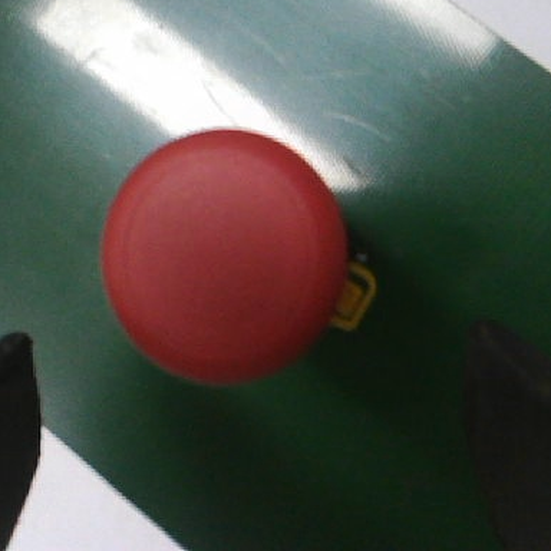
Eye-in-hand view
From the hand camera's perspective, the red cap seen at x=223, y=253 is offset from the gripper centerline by 0.022 m up.
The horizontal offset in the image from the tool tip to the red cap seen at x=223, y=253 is 0.007 m left.
